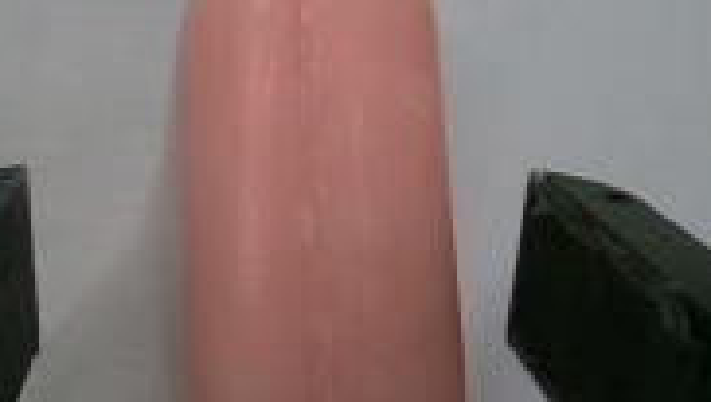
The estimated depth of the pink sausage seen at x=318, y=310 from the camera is 85 mm.
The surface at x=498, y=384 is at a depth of 143 mm.
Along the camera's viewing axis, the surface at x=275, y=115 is 90 mm out.
